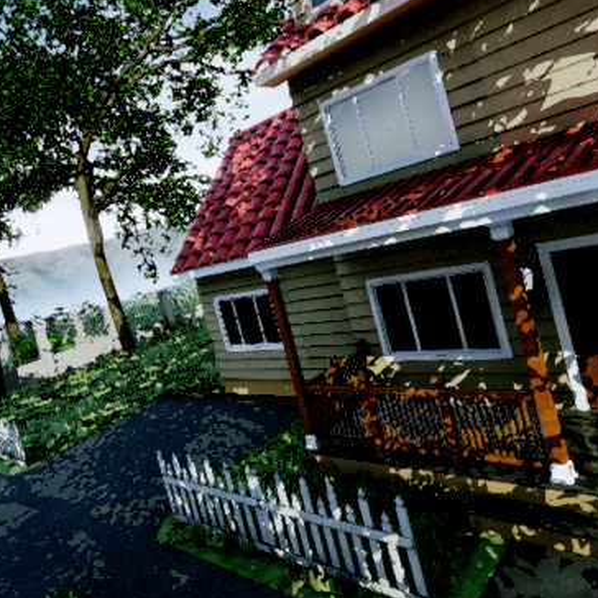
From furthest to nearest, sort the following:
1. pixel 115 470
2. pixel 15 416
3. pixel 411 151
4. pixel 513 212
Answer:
1. pixel 15 416
2. pixel 115 470
3. pixel 411 151
4. pixel 513 212

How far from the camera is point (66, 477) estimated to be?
1043 cm

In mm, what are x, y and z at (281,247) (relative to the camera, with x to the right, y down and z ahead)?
(-278, -726, 7218)

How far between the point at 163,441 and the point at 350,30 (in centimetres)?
852

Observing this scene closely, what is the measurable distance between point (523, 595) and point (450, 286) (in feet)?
13.4

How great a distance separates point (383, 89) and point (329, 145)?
122cm

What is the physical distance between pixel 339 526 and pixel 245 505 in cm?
143

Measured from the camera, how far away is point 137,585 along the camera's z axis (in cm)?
650

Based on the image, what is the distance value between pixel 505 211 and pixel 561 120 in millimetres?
2124

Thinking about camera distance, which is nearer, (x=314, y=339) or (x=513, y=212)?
(x=513, y=212)

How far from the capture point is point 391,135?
806 centimetres

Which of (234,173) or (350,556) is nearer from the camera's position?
(350,556)

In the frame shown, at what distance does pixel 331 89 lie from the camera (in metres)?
8.39

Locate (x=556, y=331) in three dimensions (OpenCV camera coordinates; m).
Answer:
(3.27, 0.38, 7.45)

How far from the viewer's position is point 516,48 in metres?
6.74

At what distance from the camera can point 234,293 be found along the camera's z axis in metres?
12.4

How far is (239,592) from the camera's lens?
6.04m

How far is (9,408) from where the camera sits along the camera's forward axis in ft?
56.3

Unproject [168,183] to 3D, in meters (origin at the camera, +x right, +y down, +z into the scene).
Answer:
(-5.44, -4.79, 20.79)

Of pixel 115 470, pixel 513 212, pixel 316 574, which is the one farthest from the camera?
pixel 115 470

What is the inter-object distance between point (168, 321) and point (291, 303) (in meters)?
16.1

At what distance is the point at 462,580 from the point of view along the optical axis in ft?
18.2

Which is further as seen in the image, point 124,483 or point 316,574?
point 124,483
